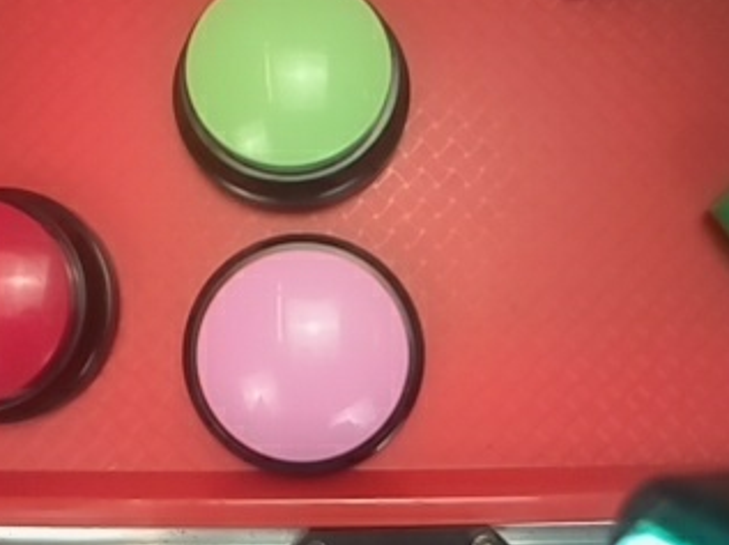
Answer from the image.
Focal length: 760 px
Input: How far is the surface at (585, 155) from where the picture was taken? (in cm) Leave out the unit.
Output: 29.6
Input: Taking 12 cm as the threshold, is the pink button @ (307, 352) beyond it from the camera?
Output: yes
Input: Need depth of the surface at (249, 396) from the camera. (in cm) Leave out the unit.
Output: 24.5
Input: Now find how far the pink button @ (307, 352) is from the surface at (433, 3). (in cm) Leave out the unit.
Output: 14.9
